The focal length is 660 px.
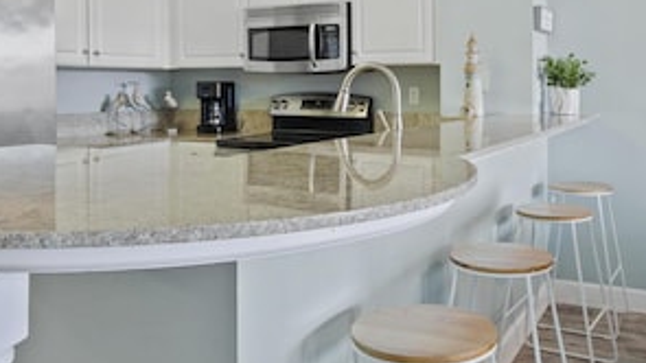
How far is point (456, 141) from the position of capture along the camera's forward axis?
207 cm

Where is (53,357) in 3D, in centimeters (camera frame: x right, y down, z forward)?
(-54, 36, 148)

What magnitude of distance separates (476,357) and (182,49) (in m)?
3.50

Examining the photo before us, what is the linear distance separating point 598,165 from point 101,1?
2999 millimetres

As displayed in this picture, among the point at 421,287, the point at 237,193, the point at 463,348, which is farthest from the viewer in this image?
the point at 421,287

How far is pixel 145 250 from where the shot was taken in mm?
851

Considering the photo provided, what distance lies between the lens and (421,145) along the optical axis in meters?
1.96

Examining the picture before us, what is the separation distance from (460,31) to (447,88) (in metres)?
0.32

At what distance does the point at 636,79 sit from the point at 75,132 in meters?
3.29

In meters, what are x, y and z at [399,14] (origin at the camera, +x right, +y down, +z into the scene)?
(0.43, -0.94, 3.57)

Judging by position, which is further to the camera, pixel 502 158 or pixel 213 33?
pixel 213 33

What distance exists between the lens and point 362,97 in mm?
3959

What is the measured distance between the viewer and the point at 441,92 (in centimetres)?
357

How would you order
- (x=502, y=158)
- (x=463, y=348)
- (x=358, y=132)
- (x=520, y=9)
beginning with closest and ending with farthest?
1. (x=463, y=348)
2. (x=502, y=158)
3. (x=520, y=9)
4. (x=358, y=132)

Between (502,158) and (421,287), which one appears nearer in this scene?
(421,287)

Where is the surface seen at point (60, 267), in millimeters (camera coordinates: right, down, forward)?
(-312, 101, 856)

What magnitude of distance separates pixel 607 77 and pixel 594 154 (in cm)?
43

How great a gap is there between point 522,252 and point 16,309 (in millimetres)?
1427

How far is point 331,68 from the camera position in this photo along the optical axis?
378 cm

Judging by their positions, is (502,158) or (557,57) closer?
(502,158)

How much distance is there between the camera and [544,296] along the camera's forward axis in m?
3.49

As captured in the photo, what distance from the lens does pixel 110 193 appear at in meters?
1.12

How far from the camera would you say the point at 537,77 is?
3.28m
